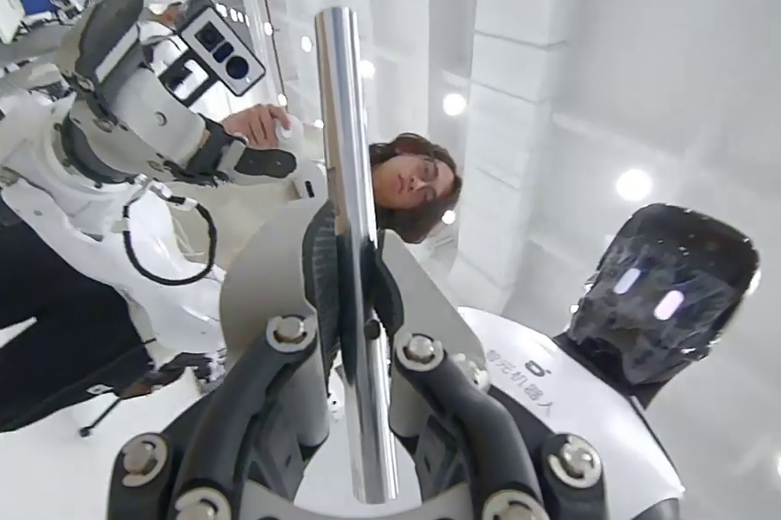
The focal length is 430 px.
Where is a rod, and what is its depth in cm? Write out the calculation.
Location: (346, 193)
Edge pixels: (335, 6), (378, 502)
Apparent size = sqrt((378 - 335)^2 + (502 - 6)^2) = 498 px
Actual size: about 14.8 cm
Depth = focal length * actual size / apparent size = 430 * 14.8 / 498 = 12.8 cm
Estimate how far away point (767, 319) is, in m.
3.05
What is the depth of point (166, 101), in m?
0.26
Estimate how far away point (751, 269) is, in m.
0.44
